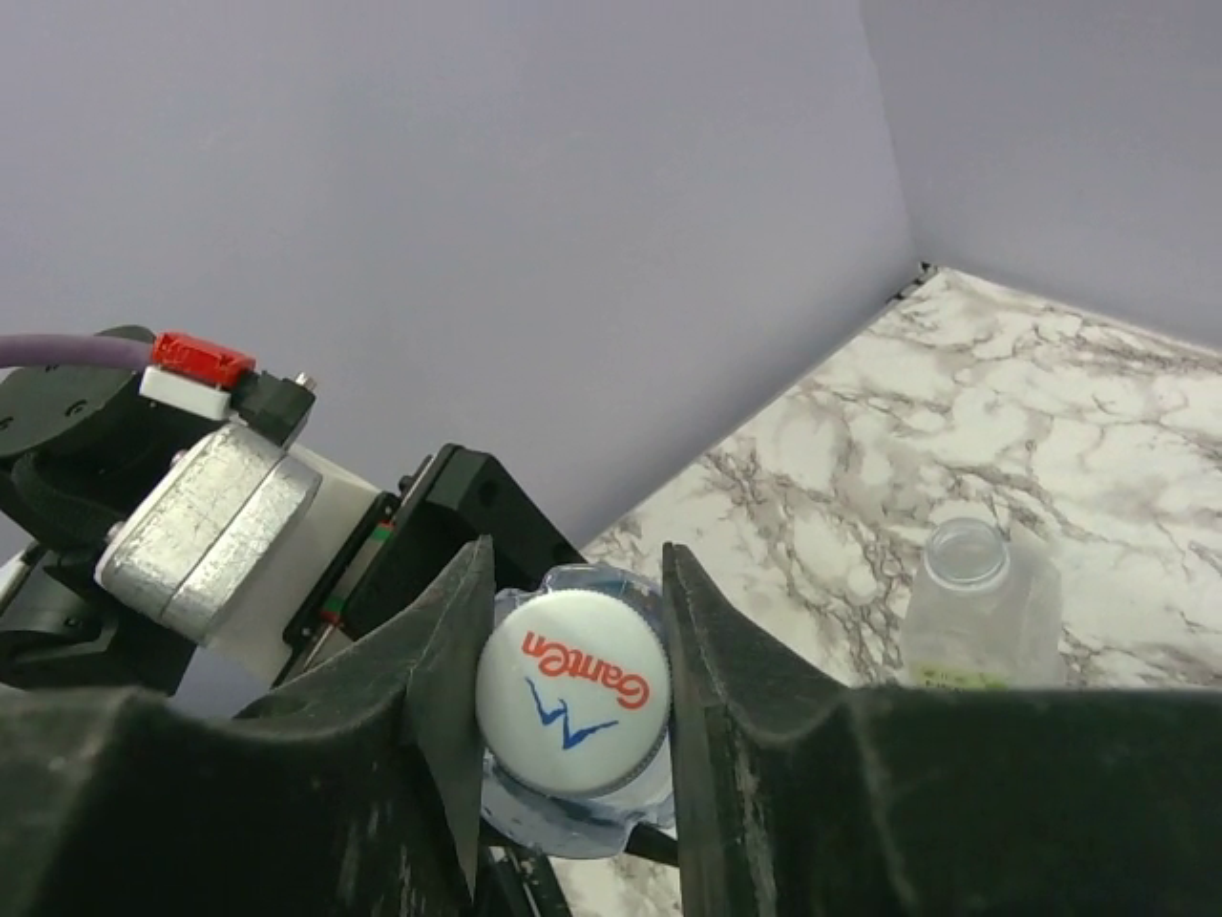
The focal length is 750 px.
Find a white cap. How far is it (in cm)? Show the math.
Pixel: (575, 669)
Opposite edges: (572, 591), (572, 795)
Apparent size = 795 - 591 = 204 px
Real size ≈ 3.1 cm
Depth = focal length * real size / apparent size = 750 * 3.1 / 204 = 11.4 cm
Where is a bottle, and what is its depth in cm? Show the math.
Pixel: (982, 621)
Opposite edges: (910, 605), (1061, 600)
Apparent size = sqrt((1061 - 910)^2 + (605 - 600)^2) = 151 px
Real size ≈ 8.0 cm
Depth = focal length * real size / apparent size = 750 * 8.0 / 151 = 39.7 cm
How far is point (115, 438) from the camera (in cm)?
21.2
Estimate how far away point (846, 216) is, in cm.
83.3
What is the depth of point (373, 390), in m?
0.676
